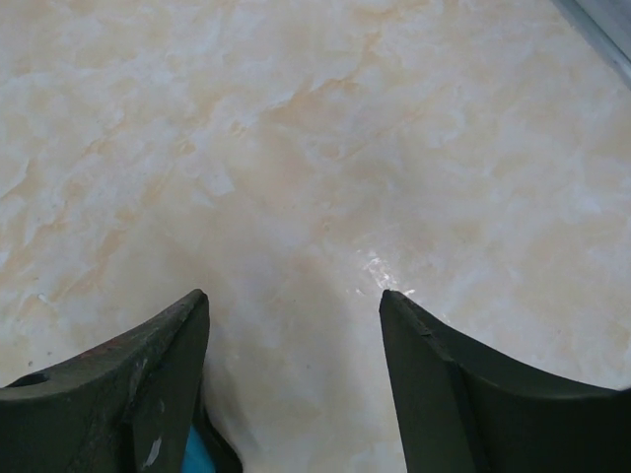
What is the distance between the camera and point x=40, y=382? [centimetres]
The camera is 6.9 centimetres from point x=40, y=382.
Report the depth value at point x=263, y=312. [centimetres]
Close to 21.0 centimetres.
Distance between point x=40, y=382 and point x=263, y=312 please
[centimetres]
Roughly 14.3 centimetres.
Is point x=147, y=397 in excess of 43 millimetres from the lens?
yep
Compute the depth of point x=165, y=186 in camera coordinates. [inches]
It's about 8.7 inches away.
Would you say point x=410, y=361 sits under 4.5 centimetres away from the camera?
nope
